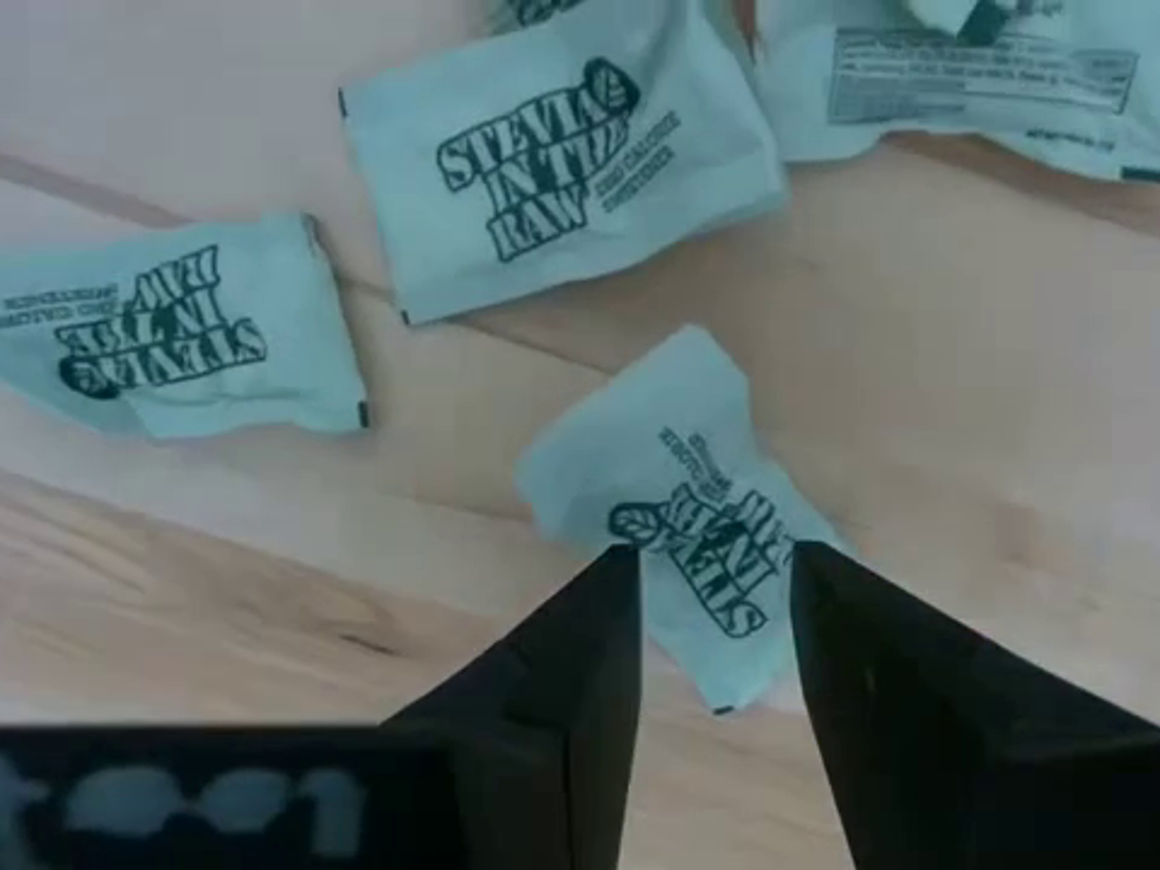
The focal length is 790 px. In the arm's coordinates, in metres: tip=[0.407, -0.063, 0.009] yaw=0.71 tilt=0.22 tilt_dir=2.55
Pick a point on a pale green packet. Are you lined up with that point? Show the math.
Pale green packet: at (569, 143)
Spot straight below the gripper: (723, 562)
Offset right in the picture: about -0.022 m
Offset up in the picture: about 0.061 m
Picture right, in the arm's axes = (cos(yaw), sin(yaw)) = (cos(0.71), sin(0.71)) = (0.758, 0.652)
Picture up, in the arm's axes = (-sin(yaw), cos(yaw)) = (-0.652, 0.758)
Move = offset right * picture right + offset up * picture up = -0.022 * (0.758, 0.652) + 0.061 * (-0.652, 0.758) = (-0.056, 0.032) m
Goal = tip + move = (0.407, -0.063) + (-0.056, 0.032) = (0.351, -0.031) m
Distance to move = sqrt((-0.056)^2 + 0.032^2) = 0.064 m
Lined up (within 0.02 m)? 0.064 >= 0.02, so no
